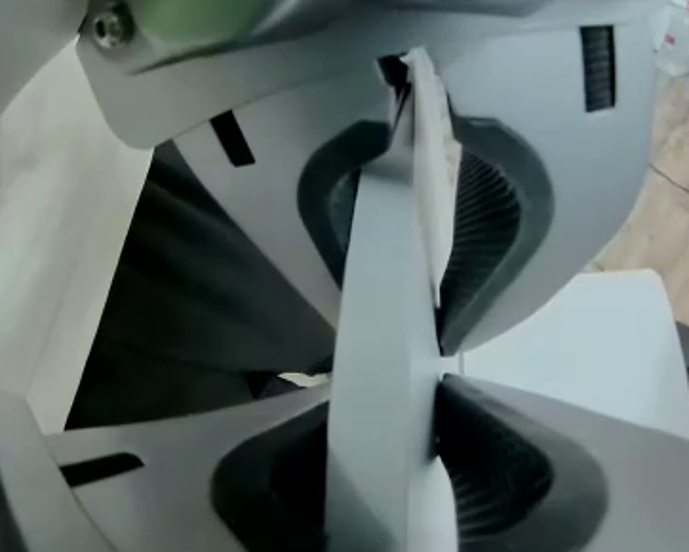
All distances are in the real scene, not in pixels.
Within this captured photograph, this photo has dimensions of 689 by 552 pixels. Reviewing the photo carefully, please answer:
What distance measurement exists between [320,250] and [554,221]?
0.223ft

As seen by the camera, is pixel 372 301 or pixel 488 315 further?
pixel 488 315

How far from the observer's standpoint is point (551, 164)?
0.050 metres

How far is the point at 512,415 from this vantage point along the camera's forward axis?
5.5 centimetres

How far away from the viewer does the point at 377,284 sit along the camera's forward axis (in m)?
0.065

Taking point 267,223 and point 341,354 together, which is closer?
point 341,354

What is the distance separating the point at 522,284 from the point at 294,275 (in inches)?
3.00

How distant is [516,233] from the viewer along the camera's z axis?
0.220 ft

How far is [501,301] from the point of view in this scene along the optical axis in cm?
8.7

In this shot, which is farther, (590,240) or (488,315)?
(488,315)

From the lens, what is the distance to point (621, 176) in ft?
0.152

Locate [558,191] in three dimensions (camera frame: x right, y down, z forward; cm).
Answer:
(5.0, -2.0, 5.4)

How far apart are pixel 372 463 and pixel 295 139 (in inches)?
2.81

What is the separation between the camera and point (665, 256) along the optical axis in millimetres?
627

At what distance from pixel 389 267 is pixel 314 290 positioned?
0.146 feet

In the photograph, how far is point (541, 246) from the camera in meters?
0.066

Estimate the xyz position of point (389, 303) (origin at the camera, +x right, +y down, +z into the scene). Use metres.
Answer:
(0.010, 0.006, 0.064)
